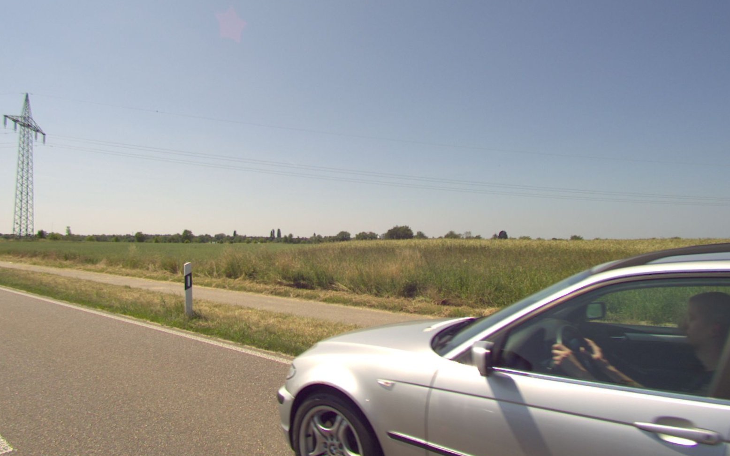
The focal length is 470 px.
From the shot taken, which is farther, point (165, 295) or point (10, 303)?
point (165, 295)

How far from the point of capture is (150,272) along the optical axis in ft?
70.6

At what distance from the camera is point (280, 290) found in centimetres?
1433

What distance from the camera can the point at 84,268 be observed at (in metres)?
24.5

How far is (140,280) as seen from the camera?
61.9ft

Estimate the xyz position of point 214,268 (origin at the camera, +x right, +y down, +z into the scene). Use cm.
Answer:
(-633, 162, 1879)

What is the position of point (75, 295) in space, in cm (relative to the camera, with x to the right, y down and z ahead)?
(-730, 163, 1119)

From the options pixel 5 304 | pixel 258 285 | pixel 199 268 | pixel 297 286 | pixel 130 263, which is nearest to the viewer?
pixel 5 304

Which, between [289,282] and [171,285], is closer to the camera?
[289,282]

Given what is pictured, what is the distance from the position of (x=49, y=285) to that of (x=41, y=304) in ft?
12.3

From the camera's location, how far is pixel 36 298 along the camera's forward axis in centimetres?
1075

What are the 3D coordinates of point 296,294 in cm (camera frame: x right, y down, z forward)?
(-214, 190, 1373)

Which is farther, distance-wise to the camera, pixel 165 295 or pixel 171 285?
pixel 171 285

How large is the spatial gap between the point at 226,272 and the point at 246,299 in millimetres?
5560

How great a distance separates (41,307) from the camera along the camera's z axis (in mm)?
9447

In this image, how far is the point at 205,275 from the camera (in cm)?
1897

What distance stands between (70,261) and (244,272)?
18858mm

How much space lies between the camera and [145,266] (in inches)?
868

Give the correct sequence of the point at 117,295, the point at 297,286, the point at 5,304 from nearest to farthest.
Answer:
the point at 5,304 → the point at 117,295 → the point at 297,286

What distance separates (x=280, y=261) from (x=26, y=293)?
28.5 ft

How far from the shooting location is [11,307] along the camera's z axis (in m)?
9.31

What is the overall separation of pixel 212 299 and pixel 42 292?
4.28 meters

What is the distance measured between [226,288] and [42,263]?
851 inches
